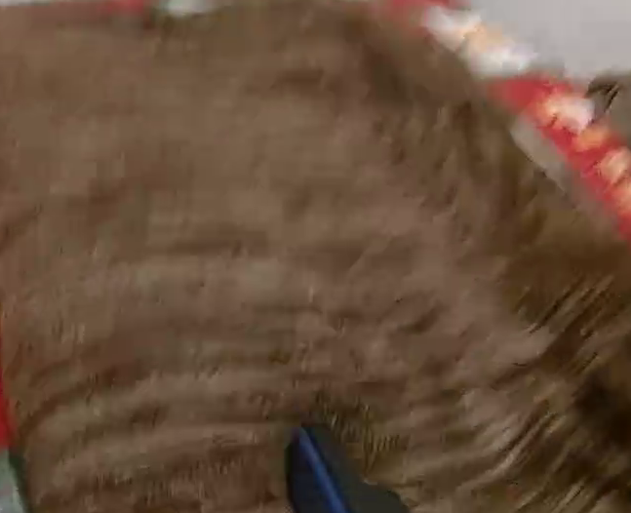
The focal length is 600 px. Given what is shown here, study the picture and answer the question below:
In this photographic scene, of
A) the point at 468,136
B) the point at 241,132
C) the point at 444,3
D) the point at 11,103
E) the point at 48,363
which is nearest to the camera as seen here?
the point at 48,363

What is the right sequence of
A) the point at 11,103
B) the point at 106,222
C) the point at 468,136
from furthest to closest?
the point at 468,136 → the point at 11,103 → the point at 106,222

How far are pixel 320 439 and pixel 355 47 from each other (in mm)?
171

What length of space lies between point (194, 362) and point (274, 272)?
3.5cm

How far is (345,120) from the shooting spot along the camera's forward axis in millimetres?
204

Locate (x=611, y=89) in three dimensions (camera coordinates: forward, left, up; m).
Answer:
(1.344, -0.781, 0.408)

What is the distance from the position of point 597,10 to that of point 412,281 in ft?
6.168

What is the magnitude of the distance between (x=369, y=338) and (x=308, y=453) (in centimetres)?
4.3

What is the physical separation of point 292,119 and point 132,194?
7.2cm

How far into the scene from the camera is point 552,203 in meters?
0.198

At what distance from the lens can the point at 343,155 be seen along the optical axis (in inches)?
7.40

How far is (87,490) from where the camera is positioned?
8.9 cm

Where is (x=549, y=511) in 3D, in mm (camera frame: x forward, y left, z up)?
(137, -65, -62)

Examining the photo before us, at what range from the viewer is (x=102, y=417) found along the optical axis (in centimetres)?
9.6

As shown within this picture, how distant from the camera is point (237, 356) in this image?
0.115 m

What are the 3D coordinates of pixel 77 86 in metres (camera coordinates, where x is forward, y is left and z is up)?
(0.164, 0.069, 0.052)

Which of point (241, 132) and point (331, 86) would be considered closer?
point (241, 132)

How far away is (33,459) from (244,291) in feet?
0.184

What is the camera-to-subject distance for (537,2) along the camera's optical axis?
5.926ft

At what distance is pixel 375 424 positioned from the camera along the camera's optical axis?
0.415 feet

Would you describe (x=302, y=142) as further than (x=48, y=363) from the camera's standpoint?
Yes

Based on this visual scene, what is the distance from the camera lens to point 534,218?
193mm

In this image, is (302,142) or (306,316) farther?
(302,142)
